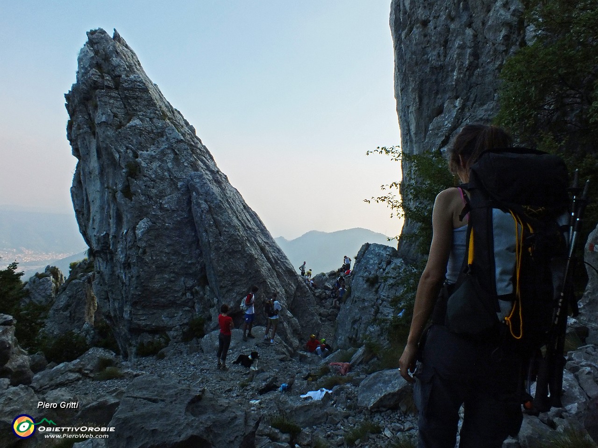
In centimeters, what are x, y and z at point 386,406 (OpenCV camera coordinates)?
(191, 399, 803)

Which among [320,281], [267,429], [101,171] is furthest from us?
[320,281]

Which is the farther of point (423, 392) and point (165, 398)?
point (165, 398)

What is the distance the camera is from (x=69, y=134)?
1384 inches

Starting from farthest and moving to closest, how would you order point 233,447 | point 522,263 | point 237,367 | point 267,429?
point 237,367
point 267,429
point 233,447
point 522,263

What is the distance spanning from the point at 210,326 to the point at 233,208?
946cm

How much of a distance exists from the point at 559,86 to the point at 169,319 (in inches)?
1024

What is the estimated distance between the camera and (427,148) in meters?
24.3

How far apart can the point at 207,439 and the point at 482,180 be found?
533 centimetres

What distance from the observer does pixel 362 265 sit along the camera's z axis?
24.1 meters

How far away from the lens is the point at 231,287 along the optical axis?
2591 centimetres

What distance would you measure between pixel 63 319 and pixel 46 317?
2910mm

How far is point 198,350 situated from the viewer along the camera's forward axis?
866 inches

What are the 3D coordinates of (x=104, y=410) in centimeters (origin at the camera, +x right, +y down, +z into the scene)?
(-372, 358, 704)

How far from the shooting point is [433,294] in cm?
264

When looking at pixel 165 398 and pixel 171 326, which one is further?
pixel 171 326

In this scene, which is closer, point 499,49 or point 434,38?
point 499,49

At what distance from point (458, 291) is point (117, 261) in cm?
3026

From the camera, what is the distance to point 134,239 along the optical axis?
27344 mm

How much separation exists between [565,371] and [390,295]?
1468 cm

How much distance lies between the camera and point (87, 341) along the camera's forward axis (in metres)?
30.7

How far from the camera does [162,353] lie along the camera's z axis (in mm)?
23422

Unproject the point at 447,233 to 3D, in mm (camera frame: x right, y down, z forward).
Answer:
(1045, 64, 2594)
